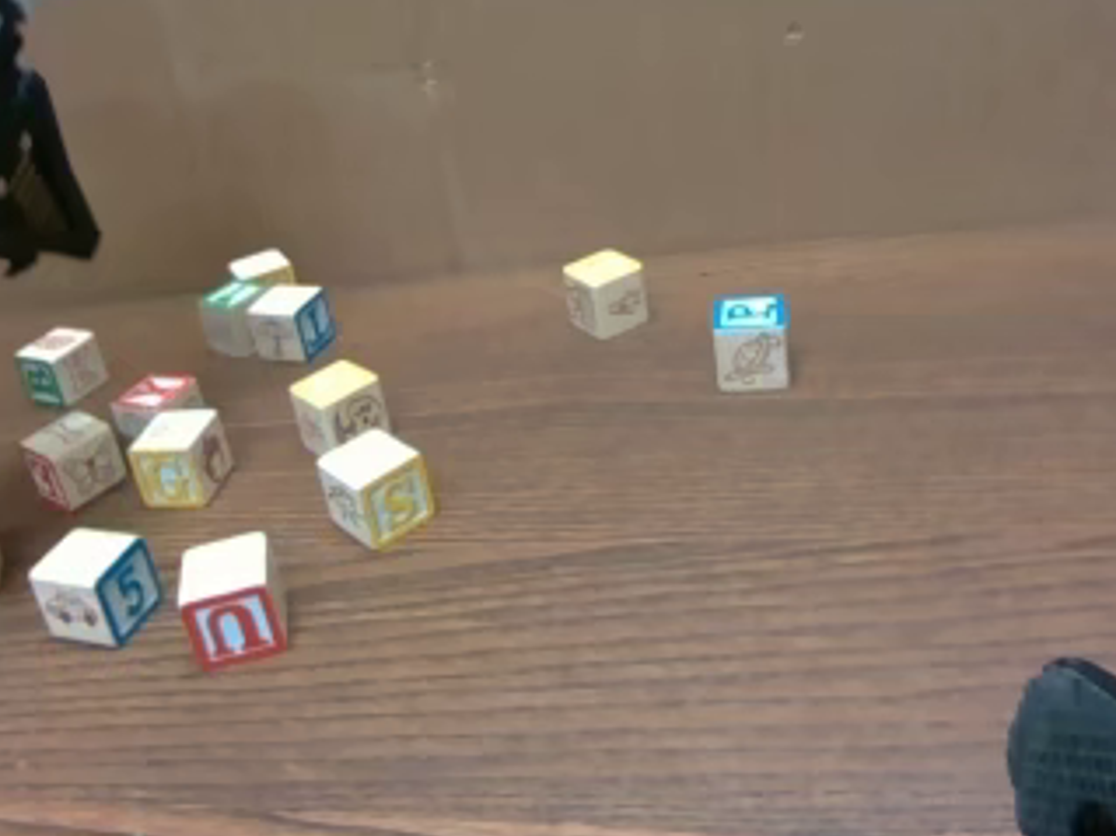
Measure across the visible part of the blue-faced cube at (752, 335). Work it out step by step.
Physical span: about 4.0 cm
Edges: (752, 295), (752, 390)
Apparent span = 390 - 295 = 95 px
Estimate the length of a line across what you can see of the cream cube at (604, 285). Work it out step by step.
Physical span: about 4.1 cm
Edges: (599, 251), (612, 334)
Apparent span = sqrt((612 - 599)^2 + (334 - 251)^2) = 84 px
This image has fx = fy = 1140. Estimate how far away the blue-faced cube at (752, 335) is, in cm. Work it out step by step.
Distance from the camera = focal length * physical span / apparent span = 1140 * 4.0 / 95 = 48.0 cm
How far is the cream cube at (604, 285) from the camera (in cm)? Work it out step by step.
Distance from the camera = focal length * physical span / apparent span = 1140 * 4.1 / 84 = 55.6 cm
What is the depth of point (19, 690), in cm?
39.4
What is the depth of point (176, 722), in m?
0.366
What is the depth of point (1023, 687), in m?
0.318
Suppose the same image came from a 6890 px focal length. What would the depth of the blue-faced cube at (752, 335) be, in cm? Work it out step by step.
Distance from the camera = focal length * physical span / apparent span = 6890 * 4.0 / 95 = 290.1 cm
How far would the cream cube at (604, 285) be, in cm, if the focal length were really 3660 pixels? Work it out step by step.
Distance from the camera = focal length * physical span / apparent span = 3660 * 4.1 / 84 = 178.6 cm
